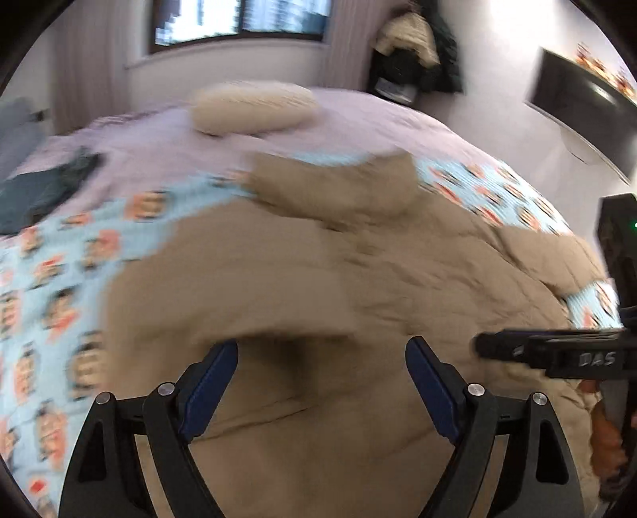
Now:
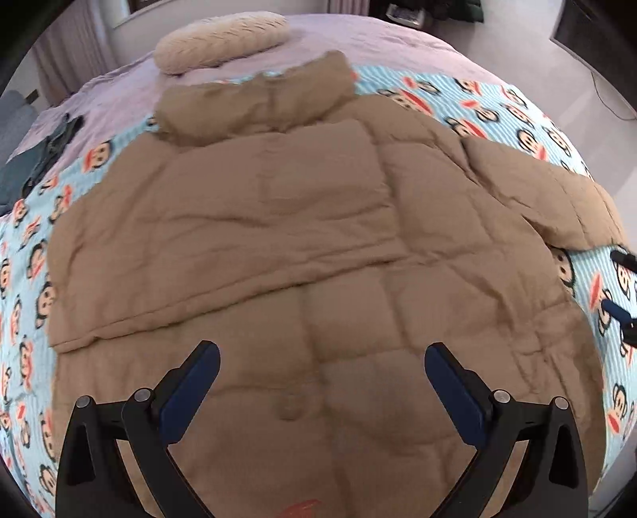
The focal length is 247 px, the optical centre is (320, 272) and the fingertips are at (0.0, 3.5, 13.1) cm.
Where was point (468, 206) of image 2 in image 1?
[510, 280]
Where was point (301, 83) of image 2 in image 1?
[393, 182]
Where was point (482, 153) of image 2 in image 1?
[509, 239]
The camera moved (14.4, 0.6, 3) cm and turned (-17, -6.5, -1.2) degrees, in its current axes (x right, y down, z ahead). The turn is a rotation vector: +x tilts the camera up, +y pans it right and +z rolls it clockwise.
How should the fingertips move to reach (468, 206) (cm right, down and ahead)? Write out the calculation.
Match in image 1: (510, 280)
Lens distortion: too large to triangulate
Depth ≈ 18.5 cm
Right of the camera ≈ 13.1 cm
Down from the camera ≈ -5.8 cm
Offset = (right, down, depth) - fingertips = (13.1, -5.8, 18.5) - (0.0, 3.5, 13.1) = (13.1, -9.3, 5.4) cm
Between the fingers? no
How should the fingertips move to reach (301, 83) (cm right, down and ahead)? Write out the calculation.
Match in image 1: (393, 182)
Lens distortion: too large to triangulate
Depth ≈ 20.2 cm
Right of the camera ≈ -2.0 cm
Down from the camera ≈ -19.7 cm
Offset = (right, down, depth) - fingertips = (-2.0, -19.7, 20.2) - (0.0, 3.5, 13.1) = (-2.0, -23.2, 7.1) cm
Between the fingers? no
